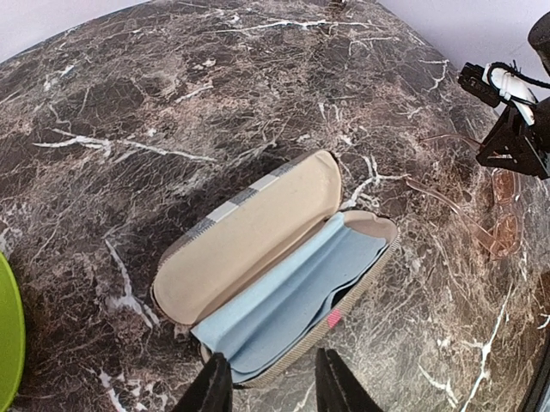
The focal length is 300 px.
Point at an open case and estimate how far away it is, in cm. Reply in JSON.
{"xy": [275, 266], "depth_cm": 19.4}
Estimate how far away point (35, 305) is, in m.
0.156
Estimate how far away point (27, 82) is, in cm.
22.5
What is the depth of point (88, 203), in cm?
19.6
